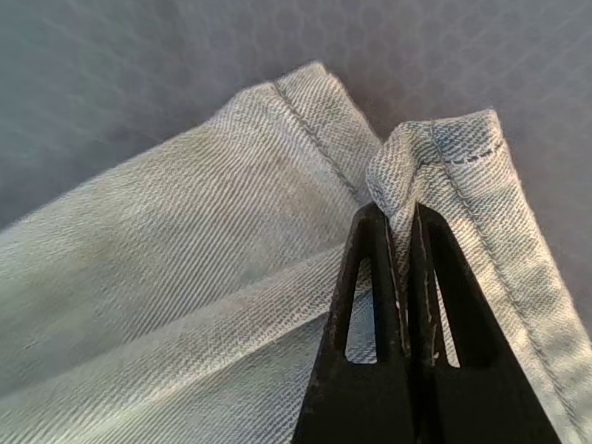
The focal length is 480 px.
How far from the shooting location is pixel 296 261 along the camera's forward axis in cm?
13.2

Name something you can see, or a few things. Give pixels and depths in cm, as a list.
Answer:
- leg hem (448, 147): 12.6 cm

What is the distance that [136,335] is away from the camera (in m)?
0.132

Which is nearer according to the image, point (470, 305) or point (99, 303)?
point (470, 305)

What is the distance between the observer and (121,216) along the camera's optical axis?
0.429 feet

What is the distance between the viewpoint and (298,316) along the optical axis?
0.126 metres

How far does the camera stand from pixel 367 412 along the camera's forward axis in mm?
73

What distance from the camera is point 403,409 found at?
73 millimetres

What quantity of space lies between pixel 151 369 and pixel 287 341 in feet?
0.115

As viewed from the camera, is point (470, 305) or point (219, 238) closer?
point (470, 305)

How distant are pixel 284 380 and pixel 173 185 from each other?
60 millimetres

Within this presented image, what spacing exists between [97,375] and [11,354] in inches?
0.90

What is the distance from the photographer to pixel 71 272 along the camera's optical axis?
132 mm

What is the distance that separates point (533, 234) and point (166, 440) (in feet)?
0.383

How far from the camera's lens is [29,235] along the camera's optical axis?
0.133m

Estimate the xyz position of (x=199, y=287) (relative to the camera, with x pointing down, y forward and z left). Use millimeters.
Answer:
(18, 132, 26)

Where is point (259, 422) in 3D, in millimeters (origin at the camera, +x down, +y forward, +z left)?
(54, 128, 9)
